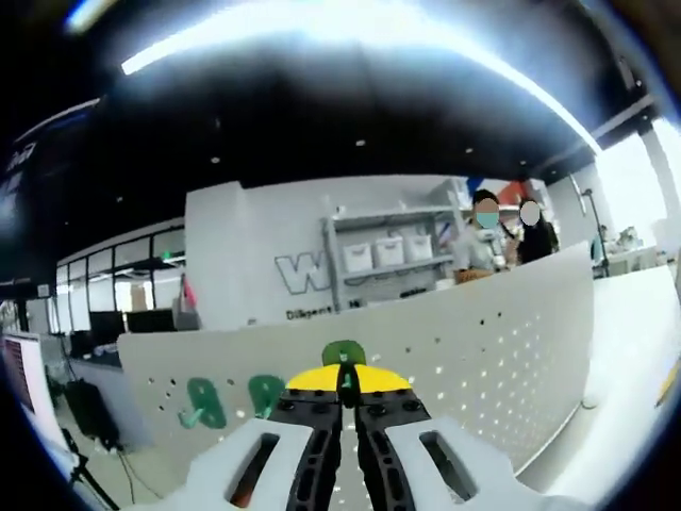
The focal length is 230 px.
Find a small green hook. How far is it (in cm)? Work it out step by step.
Position in the image: (343, 352)
Opposite edges: (322, 352), (364, 352)
Span in pixels = 364 - 322 = 42 px
True span ≈ 2.3 cm
Depth = focal length × true span / span in pixels = 230 × 2.3 / 42 = 12.6 cm
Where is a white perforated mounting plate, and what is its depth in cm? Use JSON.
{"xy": [479, 341], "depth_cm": 16.3}
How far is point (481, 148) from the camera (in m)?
2.480
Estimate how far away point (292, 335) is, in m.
0.138
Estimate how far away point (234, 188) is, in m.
2.433
